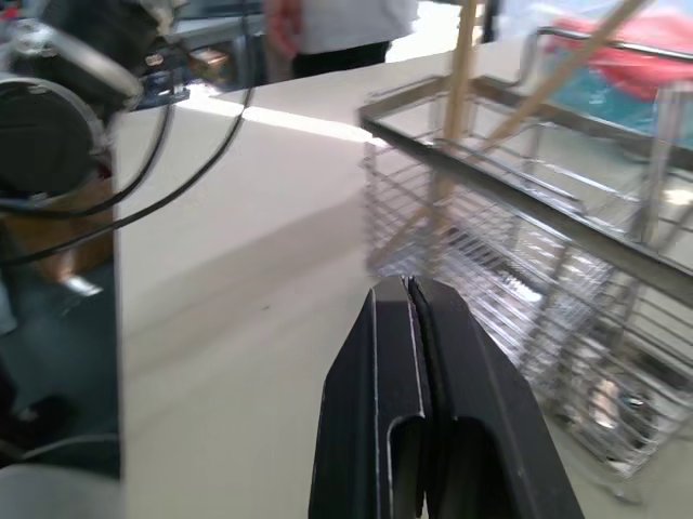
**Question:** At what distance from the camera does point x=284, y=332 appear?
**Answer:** 0.310 m

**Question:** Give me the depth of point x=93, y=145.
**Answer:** 0.241 m

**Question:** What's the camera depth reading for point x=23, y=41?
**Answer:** 0.220 m

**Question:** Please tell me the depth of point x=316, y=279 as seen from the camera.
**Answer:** 0.351 m

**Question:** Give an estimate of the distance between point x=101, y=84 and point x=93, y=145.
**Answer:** 0.034 m

